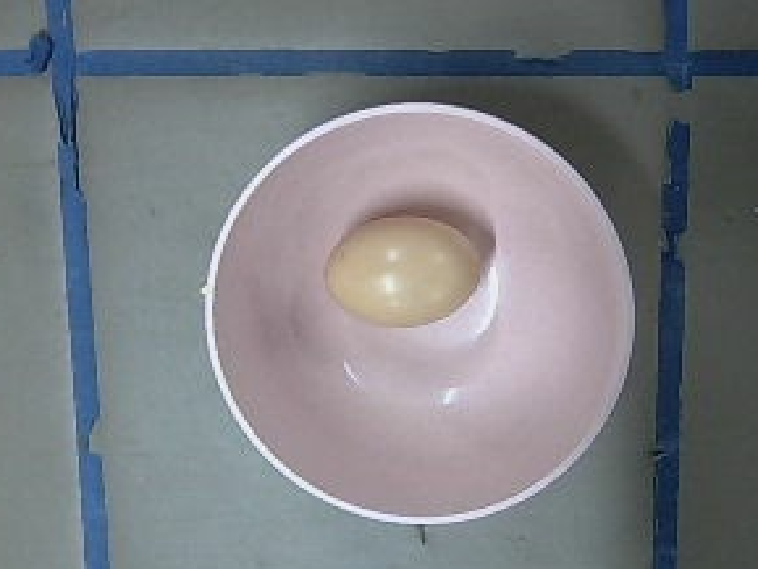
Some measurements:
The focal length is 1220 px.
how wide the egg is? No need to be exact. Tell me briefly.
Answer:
58mm, roughly.
